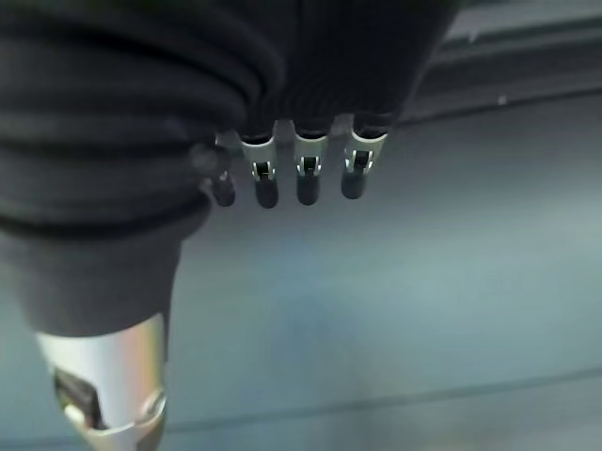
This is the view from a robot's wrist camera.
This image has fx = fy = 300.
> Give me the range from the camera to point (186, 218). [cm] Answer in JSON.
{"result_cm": 7.6}
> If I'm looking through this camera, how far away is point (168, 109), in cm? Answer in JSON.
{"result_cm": 5.3}
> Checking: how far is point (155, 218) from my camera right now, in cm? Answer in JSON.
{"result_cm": 7.0}
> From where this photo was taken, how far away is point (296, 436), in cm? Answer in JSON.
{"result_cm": 26.5}
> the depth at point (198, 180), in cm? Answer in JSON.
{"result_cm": 7.0}
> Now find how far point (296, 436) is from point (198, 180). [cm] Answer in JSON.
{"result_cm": 27.4}
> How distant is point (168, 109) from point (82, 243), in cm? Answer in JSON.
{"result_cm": 3.4}
